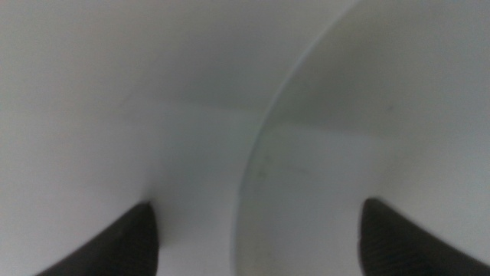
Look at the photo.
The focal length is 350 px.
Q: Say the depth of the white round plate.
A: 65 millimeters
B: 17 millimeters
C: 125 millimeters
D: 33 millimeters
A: C: 125 millimeters
